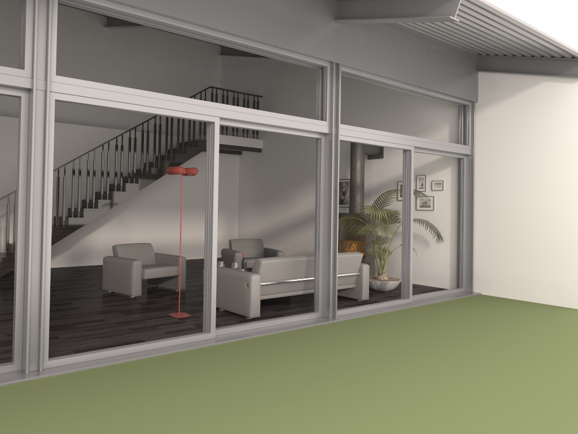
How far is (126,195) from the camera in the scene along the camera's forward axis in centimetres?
1028

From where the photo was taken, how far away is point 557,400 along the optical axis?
139 inches

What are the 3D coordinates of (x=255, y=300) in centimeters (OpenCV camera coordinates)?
(-39, 120, 586)

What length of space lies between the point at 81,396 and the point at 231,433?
1.21m

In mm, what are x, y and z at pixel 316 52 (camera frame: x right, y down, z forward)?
(316, -1678, 5780)

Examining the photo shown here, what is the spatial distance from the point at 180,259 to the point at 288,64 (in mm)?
7075

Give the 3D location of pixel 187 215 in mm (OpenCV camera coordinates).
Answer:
(-2501, 427, 12280)

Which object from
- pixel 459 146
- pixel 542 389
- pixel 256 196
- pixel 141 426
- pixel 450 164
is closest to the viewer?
pixel 141 426

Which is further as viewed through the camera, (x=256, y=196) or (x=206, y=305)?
(x=256, y=196)

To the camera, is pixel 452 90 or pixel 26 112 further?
pixel 452 90

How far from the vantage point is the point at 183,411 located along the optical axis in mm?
3243

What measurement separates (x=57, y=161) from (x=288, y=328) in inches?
285

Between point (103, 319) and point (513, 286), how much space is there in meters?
5.82

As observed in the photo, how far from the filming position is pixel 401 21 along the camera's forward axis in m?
5.34

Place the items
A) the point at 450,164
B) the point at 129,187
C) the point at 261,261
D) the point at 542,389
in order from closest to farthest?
the point at 542,389 < the point at 261,261 < the point at 450,164 < the point at 129,187

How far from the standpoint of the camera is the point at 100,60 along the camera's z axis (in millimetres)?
11936

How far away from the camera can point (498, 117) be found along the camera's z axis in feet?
25.6

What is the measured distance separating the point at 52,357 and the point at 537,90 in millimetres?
7099

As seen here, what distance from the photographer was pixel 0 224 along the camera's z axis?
969cm

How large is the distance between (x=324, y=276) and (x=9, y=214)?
6.18 metres

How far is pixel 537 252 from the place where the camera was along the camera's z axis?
7.30m

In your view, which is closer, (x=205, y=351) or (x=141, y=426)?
(x=141, y=426)

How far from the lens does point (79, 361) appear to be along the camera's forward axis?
4133 mm
